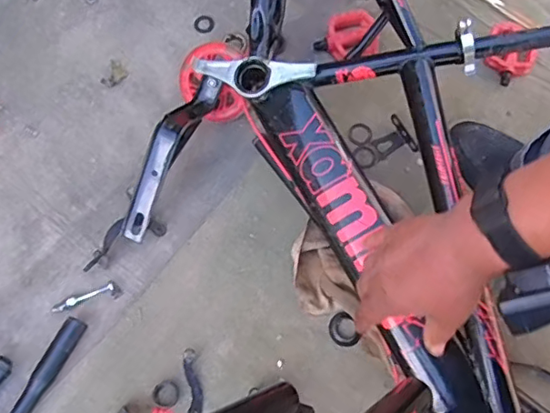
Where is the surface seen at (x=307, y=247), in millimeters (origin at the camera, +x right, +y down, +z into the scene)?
(43, 54, 717)

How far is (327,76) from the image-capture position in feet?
2.264

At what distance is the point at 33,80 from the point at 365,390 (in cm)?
63.3

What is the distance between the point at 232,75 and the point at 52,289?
36.3 centimetres

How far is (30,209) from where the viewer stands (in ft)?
2.453

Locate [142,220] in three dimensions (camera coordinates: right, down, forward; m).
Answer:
(-0.175, 0.019, 0.730)

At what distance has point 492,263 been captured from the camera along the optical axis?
0.378m

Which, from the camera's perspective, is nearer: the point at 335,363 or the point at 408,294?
the point at 408,294

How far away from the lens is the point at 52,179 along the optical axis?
0.763 metres

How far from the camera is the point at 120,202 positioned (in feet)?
2.492

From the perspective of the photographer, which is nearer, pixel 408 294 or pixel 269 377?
pixel 408 294

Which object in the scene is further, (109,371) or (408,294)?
(109,371)

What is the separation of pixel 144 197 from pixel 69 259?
0.133 meters

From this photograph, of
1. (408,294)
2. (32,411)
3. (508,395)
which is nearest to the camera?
(408,294)

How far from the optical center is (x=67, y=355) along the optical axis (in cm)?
68.8

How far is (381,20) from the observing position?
738 millimetres

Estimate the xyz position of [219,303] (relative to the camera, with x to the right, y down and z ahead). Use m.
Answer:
(-0.073, 0.128, 0.727)

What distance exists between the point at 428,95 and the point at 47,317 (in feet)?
1.805

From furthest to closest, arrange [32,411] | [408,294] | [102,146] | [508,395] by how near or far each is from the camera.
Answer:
[102,146] → [32,411] → [508,395] → [408,294]

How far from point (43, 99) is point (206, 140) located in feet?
0.799

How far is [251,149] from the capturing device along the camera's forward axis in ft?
2.548

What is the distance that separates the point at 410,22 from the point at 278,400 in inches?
18.51

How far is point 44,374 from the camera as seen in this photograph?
676 millimetres
